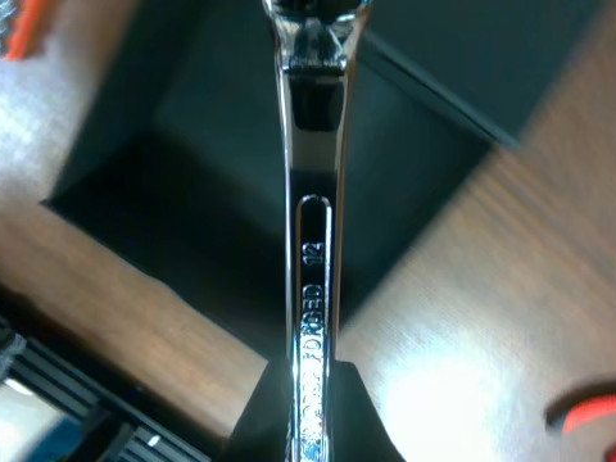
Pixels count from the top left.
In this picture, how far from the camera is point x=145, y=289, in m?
Approx. 0.358 meters
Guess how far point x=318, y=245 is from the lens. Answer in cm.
Approx. 7.4 centimeters
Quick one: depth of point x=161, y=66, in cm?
Approx. 27.4 centimeters
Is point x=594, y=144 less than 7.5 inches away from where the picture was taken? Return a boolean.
False
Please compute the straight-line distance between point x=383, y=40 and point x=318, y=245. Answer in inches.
Approx. 6.2 inches
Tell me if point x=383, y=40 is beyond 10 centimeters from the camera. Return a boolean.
True
